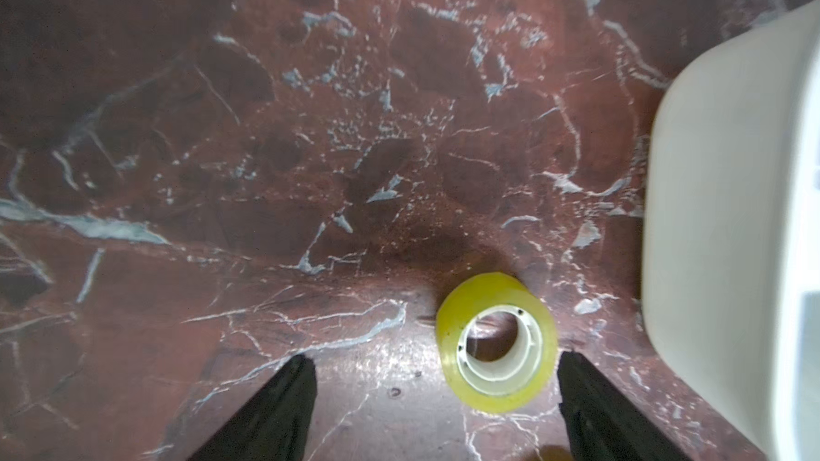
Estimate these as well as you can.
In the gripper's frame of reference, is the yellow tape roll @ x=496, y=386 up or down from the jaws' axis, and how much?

down by 0.034 metres

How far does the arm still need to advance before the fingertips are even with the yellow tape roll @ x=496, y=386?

0.016 metres

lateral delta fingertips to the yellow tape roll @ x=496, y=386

right by 0.024 metres

